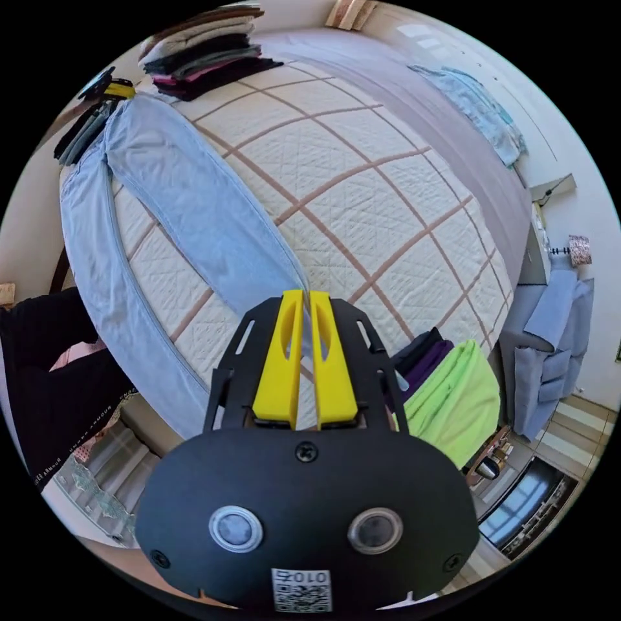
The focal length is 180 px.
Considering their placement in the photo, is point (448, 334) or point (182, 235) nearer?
point (182, 235)

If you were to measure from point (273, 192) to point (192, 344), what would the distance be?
1.194 ft

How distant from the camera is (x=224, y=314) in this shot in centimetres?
33.5

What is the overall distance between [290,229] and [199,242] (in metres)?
0.186

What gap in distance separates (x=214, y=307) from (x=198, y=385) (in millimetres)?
176

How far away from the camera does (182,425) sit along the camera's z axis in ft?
1.123

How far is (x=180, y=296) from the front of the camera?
0.321 meters

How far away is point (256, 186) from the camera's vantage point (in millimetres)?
318

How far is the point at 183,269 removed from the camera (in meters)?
0.316

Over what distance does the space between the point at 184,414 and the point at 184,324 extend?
22.4cm

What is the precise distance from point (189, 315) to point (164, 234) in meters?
0.196

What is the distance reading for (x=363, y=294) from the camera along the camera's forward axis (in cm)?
36.6

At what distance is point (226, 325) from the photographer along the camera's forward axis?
0.339m

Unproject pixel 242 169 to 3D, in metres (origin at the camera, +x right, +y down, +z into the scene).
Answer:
(-0.149, -0.324, 0.308)

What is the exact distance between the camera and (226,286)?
325mm

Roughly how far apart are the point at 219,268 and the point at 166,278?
136 millimetres

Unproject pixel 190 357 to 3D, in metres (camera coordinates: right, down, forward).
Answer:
(-0.259, 0.092, 0.336)

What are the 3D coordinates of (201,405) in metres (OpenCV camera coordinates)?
(-0.245, 0.206, 0.335)

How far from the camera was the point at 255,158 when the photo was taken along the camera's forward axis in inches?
12.14
